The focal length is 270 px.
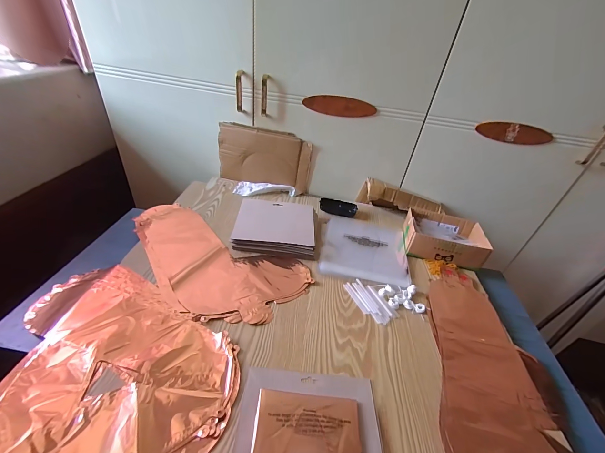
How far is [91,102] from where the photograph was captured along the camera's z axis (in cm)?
98.8

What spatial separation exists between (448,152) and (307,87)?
0.438m

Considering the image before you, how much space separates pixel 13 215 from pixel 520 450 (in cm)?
118.1

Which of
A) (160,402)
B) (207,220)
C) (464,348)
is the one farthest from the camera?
(207,220)

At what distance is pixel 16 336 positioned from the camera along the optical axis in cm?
46.5

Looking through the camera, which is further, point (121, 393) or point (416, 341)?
point (416, 341)

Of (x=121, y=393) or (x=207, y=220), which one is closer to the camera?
(x=121, y=393)

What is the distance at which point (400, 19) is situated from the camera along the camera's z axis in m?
0.637

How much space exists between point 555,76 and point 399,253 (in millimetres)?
772

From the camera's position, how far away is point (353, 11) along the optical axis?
644 mm

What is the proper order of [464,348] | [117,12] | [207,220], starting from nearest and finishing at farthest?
[464,348]
[207,220]
[117,12]

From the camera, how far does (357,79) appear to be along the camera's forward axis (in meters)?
0.723

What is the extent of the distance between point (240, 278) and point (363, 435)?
34.6 cm

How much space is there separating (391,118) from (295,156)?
291 millimetres

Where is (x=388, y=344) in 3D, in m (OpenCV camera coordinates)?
(0.158, 0.215, 0.501)

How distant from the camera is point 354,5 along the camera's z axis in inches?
25.05

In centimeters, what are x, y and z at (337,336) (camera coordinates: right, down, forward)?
(6.3, 20.0, 50.1)

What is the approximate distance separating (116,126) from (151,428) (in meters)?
0.898

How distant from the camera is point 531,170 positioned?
778 millimetres

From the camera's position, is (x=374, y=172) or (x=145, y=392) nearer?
(x=145, y=392)

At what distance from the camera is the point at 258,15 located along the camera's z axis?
649 mm

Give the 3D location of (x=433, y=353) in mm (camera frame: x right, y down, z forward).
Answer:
(237, 230, 496)

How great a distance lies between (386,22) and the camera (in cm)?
64.4
